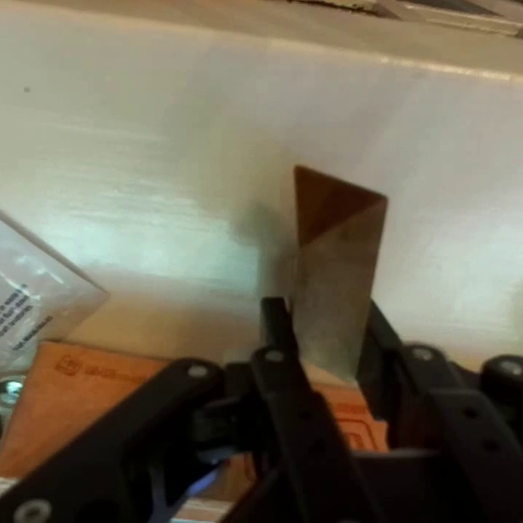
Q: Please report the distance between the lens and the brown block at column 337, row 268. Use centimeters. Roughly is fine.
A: 13 cm
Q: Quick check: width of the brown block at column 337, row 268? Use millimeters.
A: 22 mm
